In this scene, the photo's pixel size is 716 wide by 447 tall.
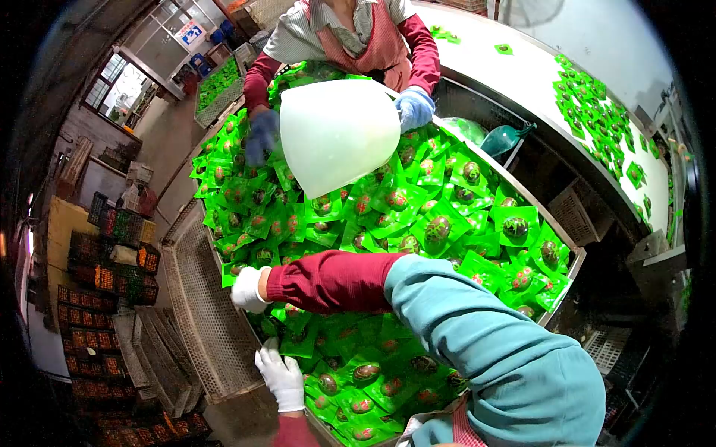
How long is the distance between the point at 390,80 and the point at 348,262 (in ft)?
2.256

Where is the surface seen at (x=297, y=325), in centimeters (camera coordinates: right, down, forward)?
(-10.8, 21.2, 40.2)

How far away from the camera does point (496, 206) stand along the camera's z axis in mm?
369

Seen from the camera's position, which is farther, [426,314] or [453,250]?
[453,250]

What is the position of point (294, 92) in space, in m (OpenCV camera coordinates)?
(-0.083, -0.179, 0.286)

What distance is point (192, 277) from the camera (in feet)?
3.748

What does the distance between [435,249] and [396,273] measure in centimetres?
16.8

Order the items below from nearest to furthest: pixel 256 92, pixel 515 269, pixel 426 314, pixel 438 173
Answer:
1. pixel 426 314
2. pixel 515 269
3. pixel 438 173
4. pixel 256 92

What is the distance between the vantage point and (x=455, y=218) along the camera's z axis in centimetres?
37.5

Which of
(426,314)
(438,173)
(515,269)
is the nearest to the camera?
(426,314)

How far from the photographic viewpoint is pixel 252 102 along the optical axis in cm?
49.9

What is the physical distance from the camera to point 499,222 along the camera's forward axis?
0.365m

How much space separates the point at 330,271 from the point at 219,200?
1.575 feet

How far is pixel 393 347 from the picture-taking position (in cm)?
34.4

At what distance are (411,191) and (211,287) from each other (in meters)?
1.198

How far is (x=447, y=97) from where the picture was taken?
87.0cm

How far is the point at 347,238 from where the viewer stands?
0.437m

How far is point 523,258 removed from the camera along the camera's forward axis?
330mm

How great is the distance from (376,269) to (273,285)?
6.18 inches

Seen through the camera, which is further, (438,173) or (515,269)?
(438,173)

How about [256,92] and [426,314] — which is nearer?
[426,314]

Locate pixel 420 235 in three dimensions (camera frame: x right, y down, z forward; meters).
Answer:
(0.129, 0.035, 0.419)

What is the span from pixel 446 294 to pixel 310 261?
0.186 m
